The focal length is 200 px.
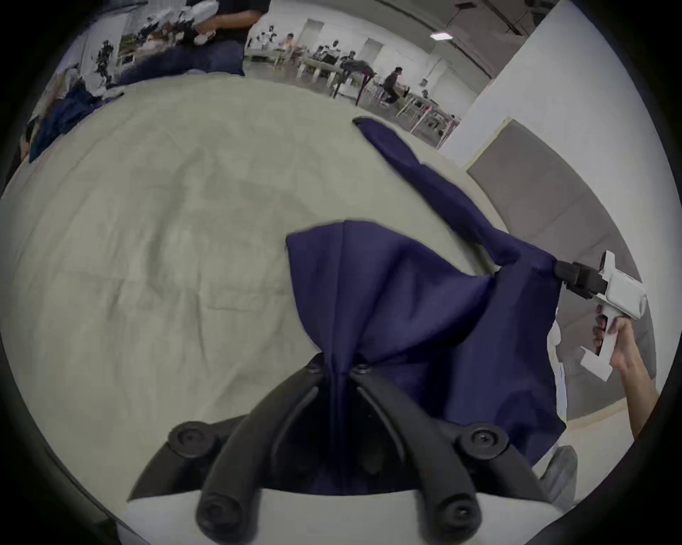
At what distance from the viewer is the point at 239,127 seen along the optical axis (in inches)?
8.46

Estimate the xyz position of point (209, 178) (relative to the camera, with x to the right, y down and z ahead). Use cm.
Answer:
(-13.0, -9.4, 15.7)

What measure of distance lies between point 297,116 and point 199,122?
18.0 cm

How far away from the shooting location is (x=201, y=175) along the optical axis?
0.154 meters

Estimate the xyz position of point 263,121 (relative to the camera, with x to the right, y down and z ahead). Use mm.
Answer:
(-124, -240, 246)

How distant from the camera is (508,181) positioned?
56.2 centimetres

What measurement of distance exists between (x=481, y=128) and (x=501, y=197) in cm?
57.9

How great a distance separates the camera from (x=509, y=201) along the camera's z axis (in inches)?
22.21

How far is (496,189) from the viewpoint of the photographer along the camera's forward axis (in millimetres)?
619

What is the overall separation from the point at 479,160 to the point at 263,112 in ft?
2.975

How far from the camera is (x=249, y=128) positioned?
0.730ft

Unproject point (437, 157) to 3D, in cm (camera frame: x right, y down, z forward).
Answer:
(34.2, -41.3, 59.3)

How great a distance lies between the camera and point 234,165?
178 mm

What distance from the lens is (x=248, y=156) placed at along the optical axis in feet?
0.634

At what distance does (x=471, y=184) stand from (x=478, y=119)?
653mm

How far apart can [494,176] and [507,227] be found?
240mm

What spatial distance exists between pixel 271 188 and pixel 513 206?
0.819 m

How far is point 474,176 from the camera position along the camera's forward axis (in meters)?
0.725
